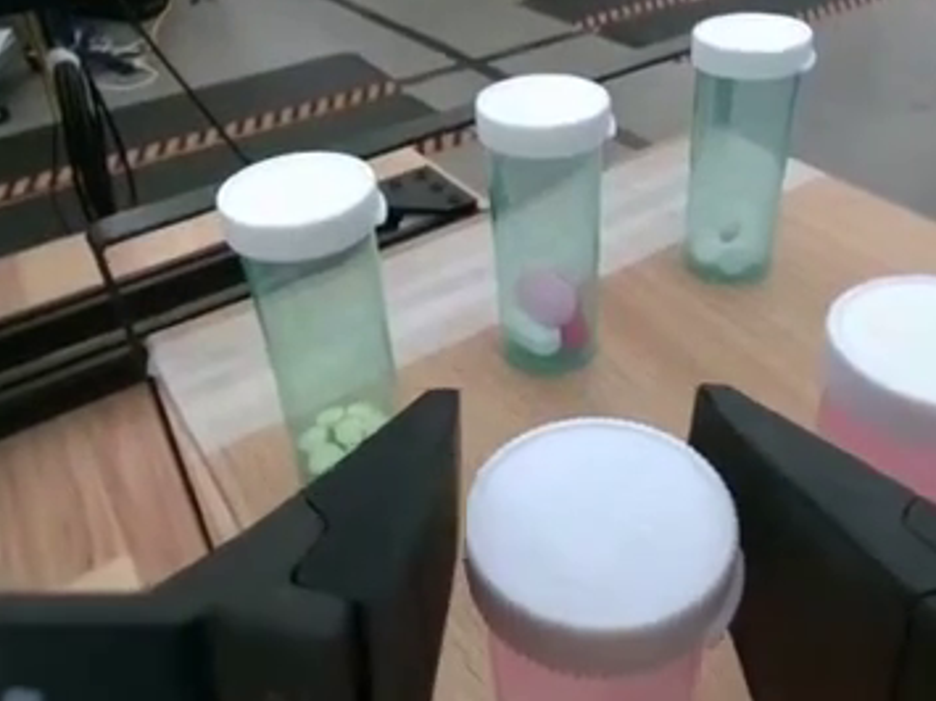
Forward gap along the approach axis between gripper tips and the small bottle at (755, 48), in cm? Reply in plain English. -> To be level with the small bottle at (755, 48), the gripper must still advance 9.8 centimeters.
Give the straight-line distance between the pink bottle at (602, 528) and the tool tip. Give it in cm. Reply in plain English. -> Straight-line range from the fingertips to the pink bottle at (602, 528): 3.0 centimeters.
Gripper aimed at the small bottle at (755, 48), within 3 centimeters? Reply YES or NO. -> NO
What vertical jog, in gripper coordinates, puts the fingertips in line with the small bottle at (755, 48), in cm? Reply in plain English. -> The gripper's vertical error to the small bottle at (755, 48), expressed in its own frame, is 3.7 centimeters up.
